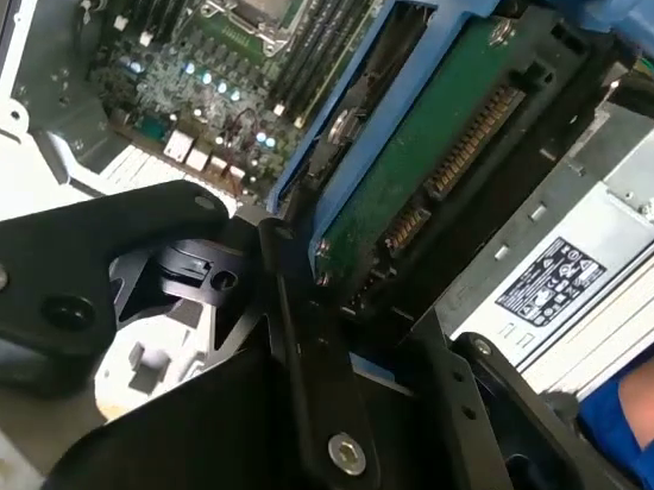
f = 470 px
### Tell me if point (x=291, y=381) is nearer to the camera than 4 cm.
Nope.

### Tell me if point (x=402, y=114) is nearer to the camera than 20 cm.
Yep.

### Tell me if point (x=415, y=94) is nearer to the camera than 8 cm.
Nope.

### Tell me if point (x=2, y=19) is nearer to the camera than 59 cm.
Yep.

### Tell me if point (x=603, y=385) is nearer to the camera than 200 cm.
Yep.

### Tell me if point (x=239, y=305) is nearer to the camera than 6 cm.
Nope.

